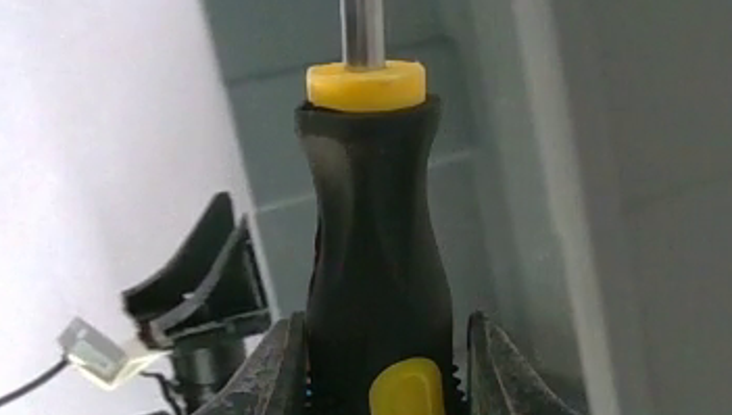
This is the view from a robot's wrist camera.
[request] Do you think the surface at x=5, y=80 or the surface at x=343, y=251 is closer to the camera?
[reply] Comparing the surface at x=5, y=80 with the surface at x=343, y=251, the nearer to the camera is the surface at x=343, y=251.
[request] Figure out whether the handle @ x=374, y=261 or the bin @ x=699, y=42 is nearer the camera.
[reply] In this photo, of the bin @ x=699, y=42 and the handle @ x=374, y=261, the one closer to the camera is the handle.
[request] Depth estimate for the surface at x=643, y=217, please.
[reply] The camera is separated from the surface at x=643, y=217 by 26.9 cm.
[request] What's the length of the vector from the surface at x=57, y=71 to the handle @ x=374, y=261?
[reply] From the surface at x=57, y=71 to the handle @ x=374, y=261 it is 82.7 cm.
[request] Camera distance of the surface at x=88, y=151?
[reply] The camera is separated from the surface at x=88, y=151 by 90.9 cm.
[request] So how far away from us is the surface at x=57, y=65 in this picture?
[reply] Along the camera's viewing axis, the surface at x=57, y=65 is 88.3 cm out.
[request] Estimate the distance from the camera to the surface at x=57, y=71.
[reply] Looking through the camera, the surface at x=57, y=71 is about 88.4 cm away.
[request] distance camera the surface at x=30, y=297
[reply] From the viewpoint of this photo, the surface at x=30, y=297 is 90.3 cm away.
